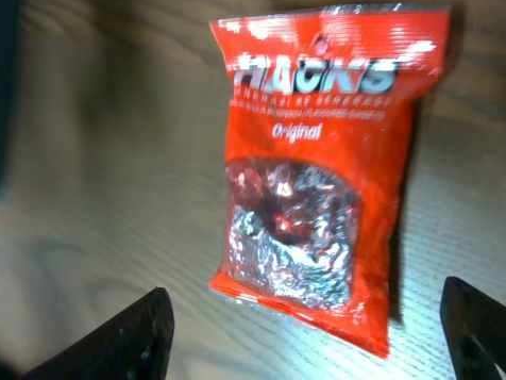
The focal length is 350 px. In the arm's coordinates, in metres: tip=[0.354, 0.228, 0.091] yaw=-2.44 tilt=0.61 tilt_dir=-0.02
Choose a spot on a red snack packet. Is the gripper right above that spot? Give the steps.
Red snack packet: at (331, 66)
Where the gripper would land: (375, 256)
Gap right in the picture ≈ -0.021 m
Gap up in the picture ≈ 0.090 m
Picture right, in the arm's axes = (cos(yaw), sin(yaw)) = (cos(-2.44), sin(-2.44)) = (-0.764, -0.645)
Picture up, in the arm's axes = (-sin(yaw), cos(yaw)) = (0.645, -0.764)
Move = gap right × picture right + gap up × picture up = -0.021 × (-0.764, -0.645) + 0.090 × (0.645, -0.764) = (0.074, -0.055) m
Goal = tip + move = (0.354, 0.228) + (0.074, -0.055) = (0.428, 0.173) m
Distance to move = √(0.074² + (-0.055)²) = 0.092 m
Lined up (within 0.02 m)? 0.092 ≥ 0.02, so no
